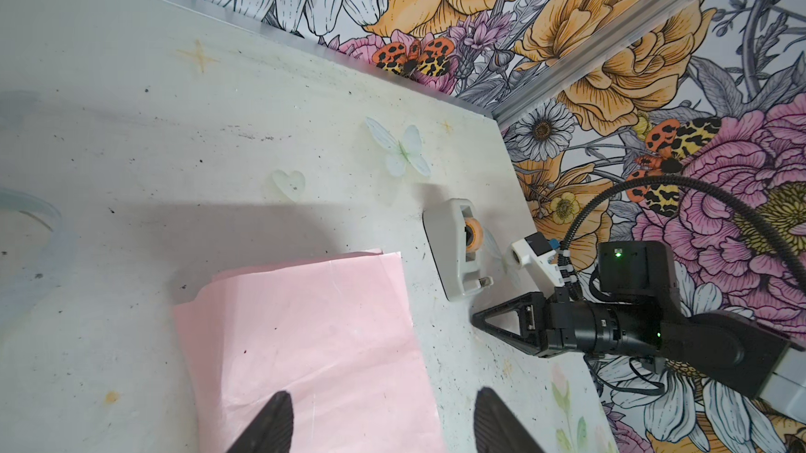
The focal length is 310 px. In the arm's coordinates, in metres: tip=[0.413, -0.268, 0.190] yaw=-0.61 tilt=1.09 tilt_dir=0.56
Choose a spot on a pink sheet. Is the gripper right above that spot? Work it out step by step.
Pink sheet: at (303, 328)
Going straight down, the gripper lands at: (231, 412)
Error right in the image ~ 0.012 m
Error up in the image ~ 0.041 m
Image right, in the arm's axes = (cos(yaw), sin(yaw)) = (cos(-0.61), sin(-0.61)) = (0.820, -0.573)
Image up, in the arm's axes = (-sin(yaw), cos(yaw)) = (0.573, 0.820)
Move = error right * image right + error up * image up = 0.012 * (0.820, -0.573) + 0.041 * (0.573, 0.820) = (0.033, 0.027) m
Goal = tip + move = (0.413, -0.268) + (0.033, 0.027) = (0.446, -0.241) m
Distance to move = sqrt(0.033**2 + 0.027**2) = 0.043 m
Lined up (within 0.02 m)? 0.043 >= 0.02, so no
